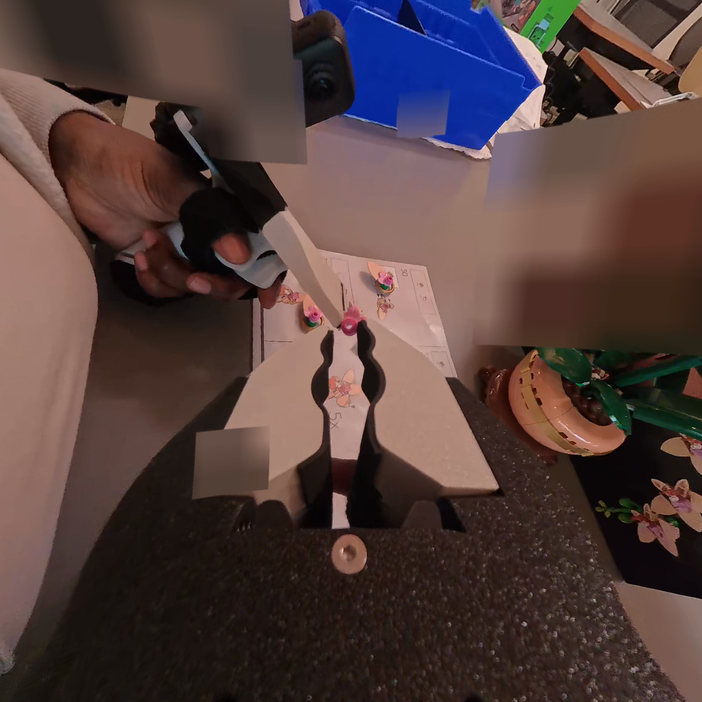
Q1. Pixel (666, 427) or pixel (623, 31): which one is nearer the camera? Tell me briefly.
A1. Pixel (666, 427), by the look of it.

Q2. If I'm looking through this camera, how far away is pixel (112, 435)? Use cm. Answer in a sentence.
A2. It's 16.7 cm away.

Q3. Compute the depth of pixel (263, 408) in camera coordinates. Use cm. Tell me briefly.
A3. Around 8.2 cm.

Q4. Distance of pixel (338, 76) from the lens? Use cm. Tell me briefly.
A4. Maybe 17.5 cm.

Q5. At what distance from the camera does pixel (411, 262) appear? Use cm. Answer in a sentence.
A5. I'd say 31.5 cm.

Q6. Estimate the distance that separates pixel (112, 435) and pixel (338, 76). Use cm. Tell me briefly.
A6. Roughly 24.7 cm in a straight line.

